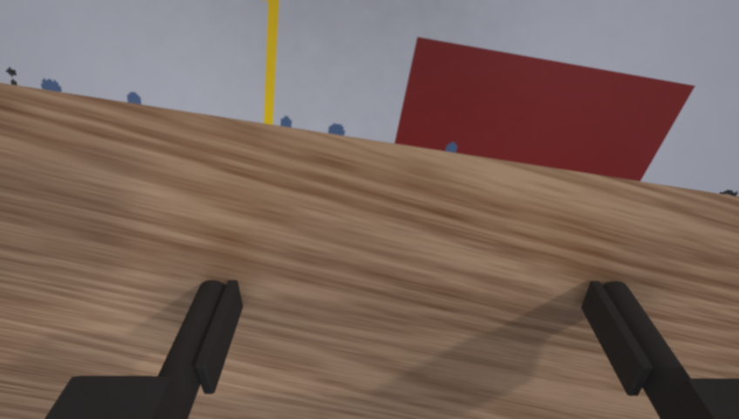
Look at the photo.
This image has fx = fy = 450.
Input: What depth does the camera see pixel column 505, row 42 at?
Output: 7.8 cm
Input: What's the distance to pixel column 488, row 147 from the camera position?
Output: 9.0 cm
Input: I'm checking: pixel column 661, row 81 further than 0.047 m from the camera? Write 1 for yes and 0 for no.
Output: 1
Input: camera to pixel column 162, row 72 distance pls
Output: 8.2 cm
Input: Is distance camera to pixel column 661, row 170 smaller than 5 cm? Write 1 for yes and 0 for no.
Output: 0
